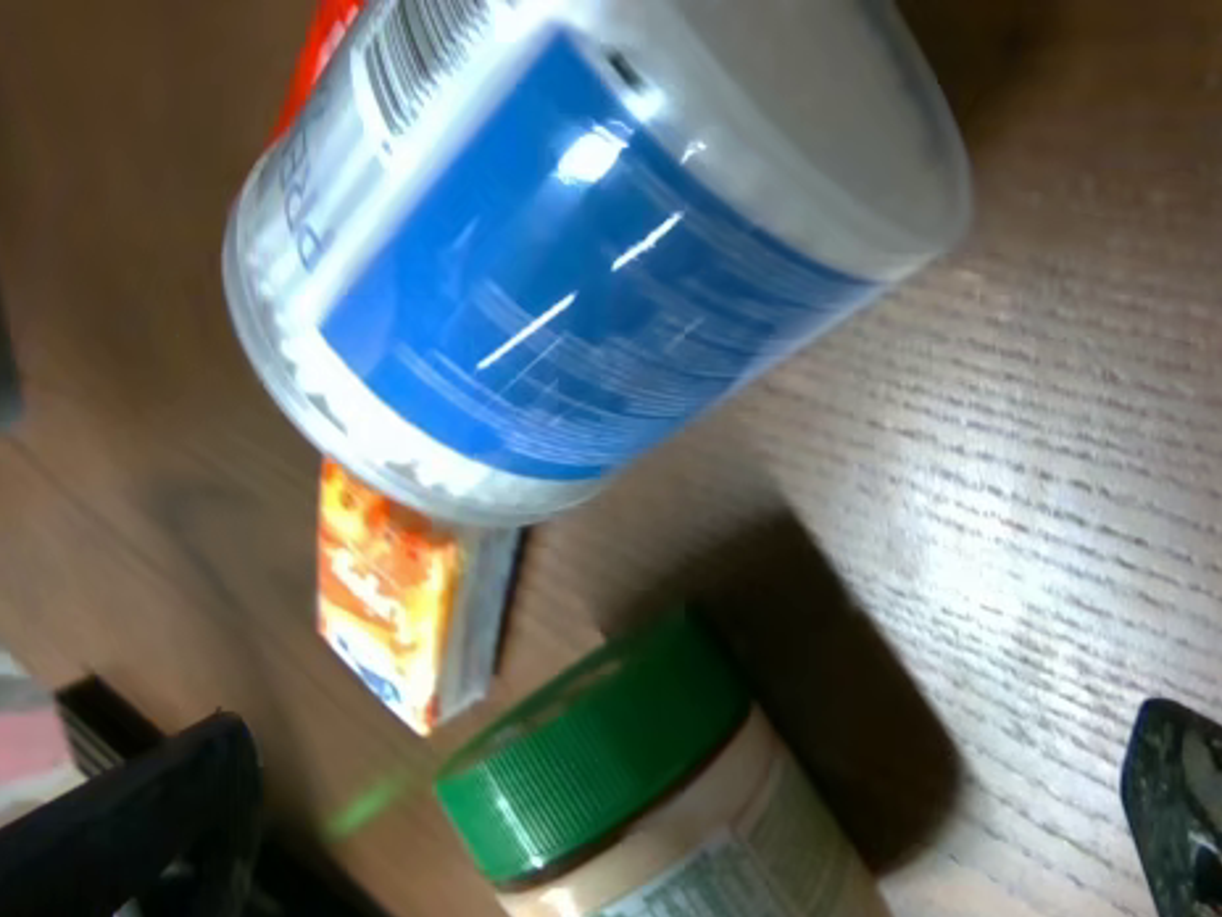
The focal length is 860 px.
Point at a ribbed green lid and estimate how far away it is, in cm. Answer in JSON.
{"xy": [588, 752], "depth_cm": 15.5}
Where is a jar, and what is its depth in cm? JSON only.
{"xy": [641, 818], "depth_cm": 15.4}
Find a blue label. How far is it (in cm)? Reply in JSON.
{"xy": [554, 220], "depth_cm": 9.7}
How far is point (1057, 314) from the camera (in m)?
0.135
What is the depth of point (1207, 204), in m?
0.119
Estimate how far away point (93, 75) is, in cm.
27.2
